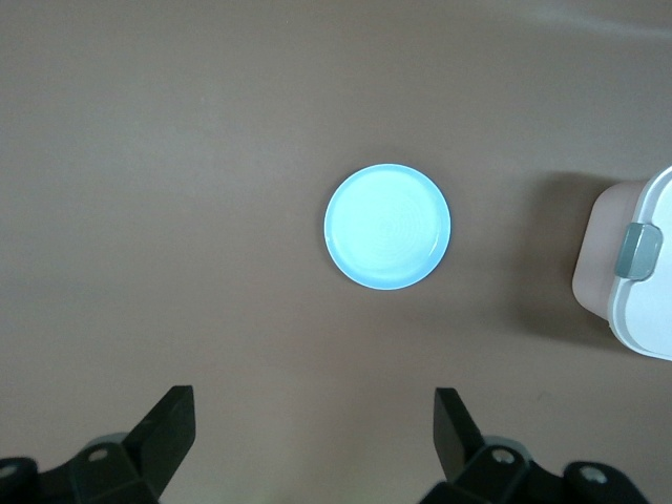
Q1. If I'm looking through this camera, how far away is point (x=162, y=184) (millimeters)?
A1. 614

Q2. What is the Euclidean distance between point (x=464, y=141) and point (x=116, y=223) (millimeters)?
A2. 543

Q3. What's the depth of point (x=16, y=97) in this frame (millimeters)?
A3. 598

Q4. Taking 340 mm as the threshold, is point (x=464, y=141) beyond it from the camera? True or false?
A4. true

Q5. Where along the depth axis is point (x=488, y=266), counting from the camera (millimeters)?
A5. 626

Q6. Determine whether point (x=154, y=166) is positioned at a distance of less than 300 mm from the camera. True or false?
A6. false

